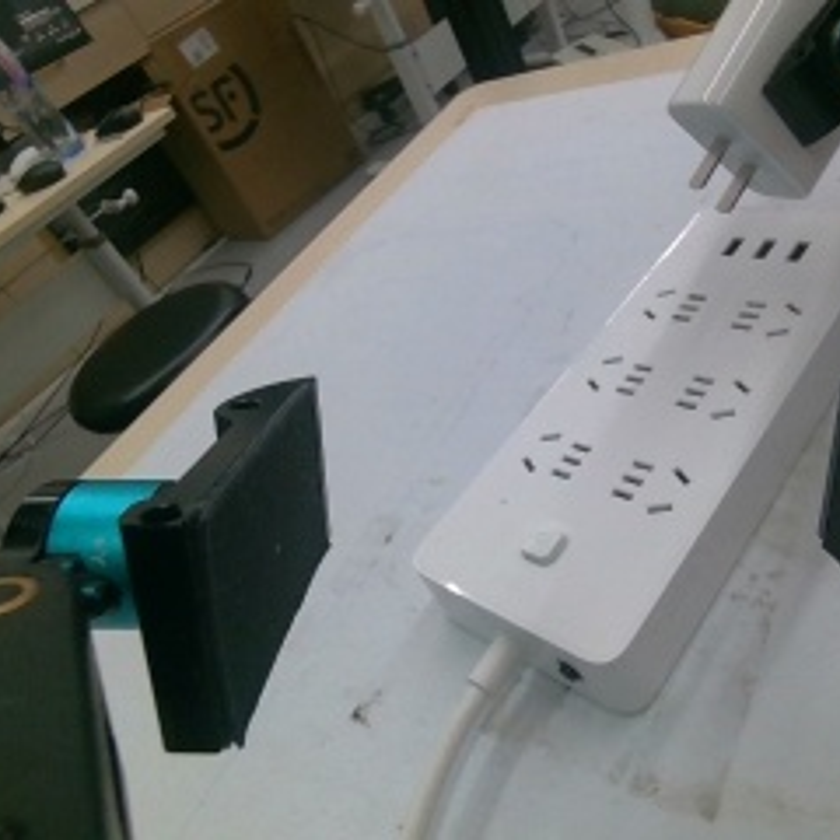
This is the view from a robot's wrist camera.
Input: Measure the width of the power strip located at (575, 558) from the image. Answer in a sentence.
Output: That'd be about 0.09 meters.
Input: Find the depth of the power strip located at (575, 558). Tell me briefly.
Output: Roughly 0.23 meters.
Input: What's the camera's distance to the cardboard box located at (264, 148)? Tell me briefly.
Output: Approximately 2.44 meters.
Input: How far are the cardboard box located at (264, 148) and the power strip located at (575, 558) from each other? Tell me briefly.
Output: roughly 2.53 meters
